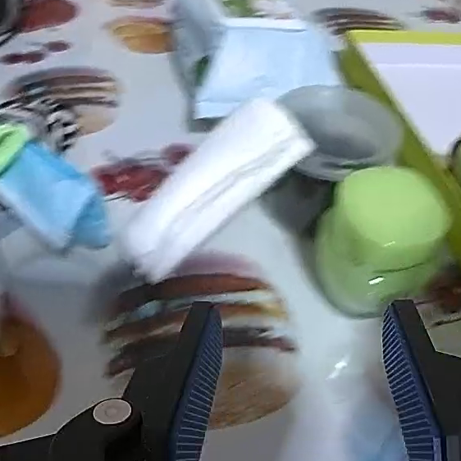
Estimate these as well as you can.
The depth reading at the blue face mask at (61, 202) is 0.21 meters.
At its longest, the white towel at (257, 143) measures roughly 0.10 meters.
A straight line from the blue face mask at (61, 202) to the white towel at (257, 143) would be 0.09 meters long.
